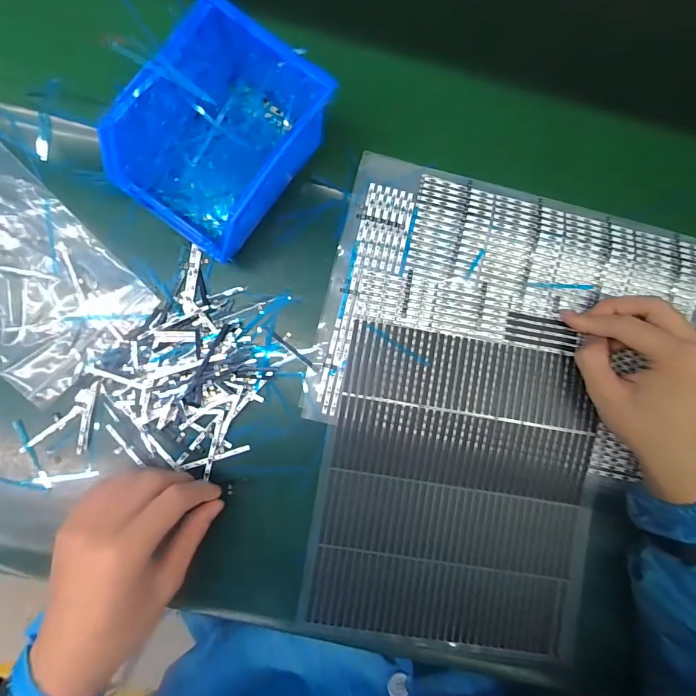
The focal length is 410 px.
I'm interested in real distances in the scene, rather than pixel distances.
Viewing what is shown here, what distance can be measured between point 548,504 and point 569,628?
4.07 inches

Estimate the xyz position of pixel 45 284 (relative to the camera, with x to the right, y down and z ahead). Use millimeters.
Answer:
(-240, -50, 323)

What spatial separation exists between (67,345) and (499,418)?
0.353m

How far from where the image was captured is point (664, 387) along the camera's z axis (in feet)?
0.953

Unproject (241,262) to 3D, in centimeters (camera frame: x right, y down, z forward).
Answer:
(-8.8, -7.1, 33.9)

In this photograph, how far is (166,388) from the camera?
0.320m

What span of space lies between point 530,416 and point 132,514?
30.1 centimetres

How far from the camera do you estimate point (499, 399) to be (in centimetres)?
33.9

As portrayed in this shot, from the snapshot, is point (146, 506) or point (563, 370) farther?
point (563, 370)

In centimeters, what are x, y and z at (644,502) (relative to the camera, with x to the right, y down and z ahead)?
(23.2, 12.1, 31.9)

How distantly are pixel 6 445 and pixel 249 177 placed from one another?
28.6cm

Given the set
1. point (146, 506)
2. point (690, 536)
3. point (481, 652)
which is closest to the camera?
point (146, 506)

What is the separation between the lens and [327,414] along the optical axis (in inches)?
13.12

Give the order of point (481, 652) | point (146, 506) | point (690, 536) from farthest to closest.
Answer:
1. point (481, 652)
2. point (690, 536)
3. point (146, 506)

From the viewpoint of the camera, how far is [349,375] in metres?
0.334

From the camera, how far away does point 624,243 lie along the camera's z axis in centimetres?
34.4

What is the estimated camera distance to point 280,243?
1.118 feet

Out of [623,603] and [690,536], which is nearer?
[690,536]

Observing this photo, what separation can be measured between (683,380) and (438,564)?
0.758ft

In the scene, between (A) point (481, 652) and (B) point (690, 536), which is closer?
(B) point (690, 536)

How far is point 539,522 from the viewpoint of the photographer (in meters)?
0.346

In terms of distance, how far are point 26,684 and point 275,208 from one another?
35.4 centimetres

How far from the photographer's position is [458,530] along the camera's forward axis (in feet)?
1.124
